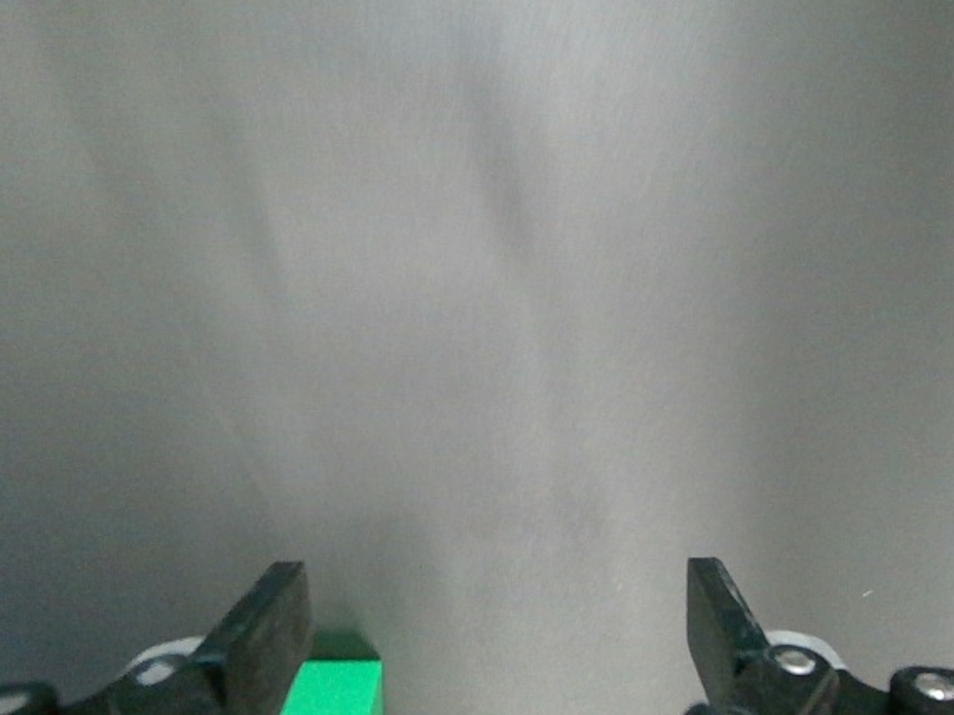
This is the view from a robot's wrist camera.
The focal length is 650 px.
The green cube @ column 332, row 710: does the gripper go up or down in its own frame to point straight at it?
down

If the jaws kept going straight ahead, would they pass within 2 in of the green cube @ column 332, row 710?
no

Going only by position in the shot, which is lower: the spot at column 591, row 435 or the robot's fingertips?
the robot's fingertips

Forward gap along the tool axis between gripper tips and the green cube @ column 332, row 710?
75 mm

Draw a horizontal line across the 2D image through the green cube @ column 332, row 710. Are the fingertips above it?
yes

